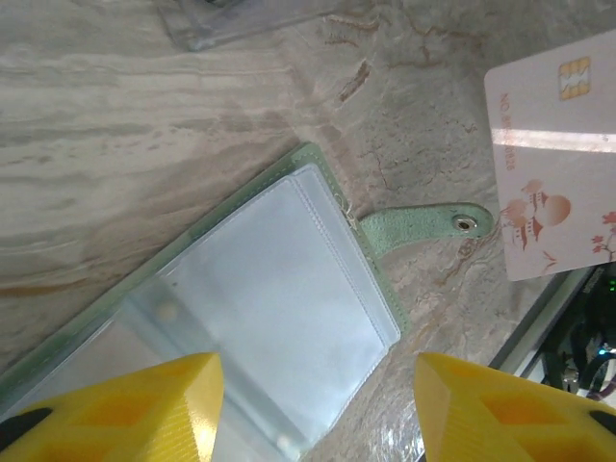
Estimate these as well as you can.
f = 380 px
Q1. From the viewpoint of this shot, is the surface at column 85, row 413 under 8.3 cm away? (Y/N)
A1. Y

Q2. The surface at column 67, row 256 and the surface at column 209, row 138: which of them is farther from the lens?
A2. the surface at column 209, row 138

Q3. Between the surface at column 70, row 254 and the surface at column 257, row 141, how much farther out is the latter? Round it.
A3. roughly 3 cm

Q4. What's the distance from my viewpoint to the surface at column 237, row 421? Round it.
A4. roughly 13 cm

